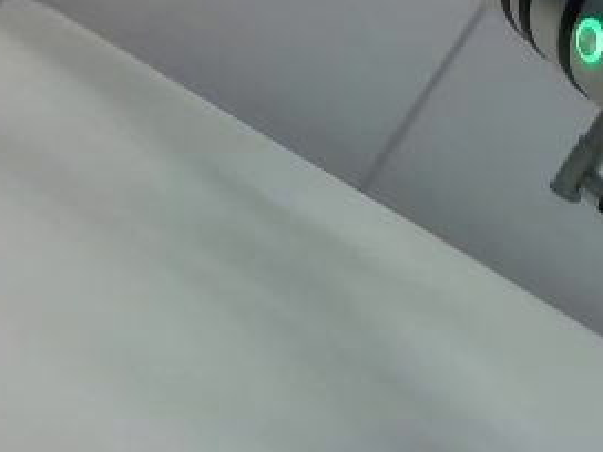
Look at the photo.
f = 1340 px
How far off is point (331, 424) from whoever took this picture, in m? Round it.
~0.56 metres
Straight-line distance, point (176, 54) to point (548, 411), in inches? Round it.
~13 inches
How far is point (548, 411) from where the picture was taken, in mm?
~717 millimetres
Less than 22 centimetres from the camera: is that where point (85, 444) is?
no
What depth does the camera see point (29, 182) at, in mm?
~594 millimetres
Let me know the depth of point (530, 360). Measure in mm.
~770 millimetres
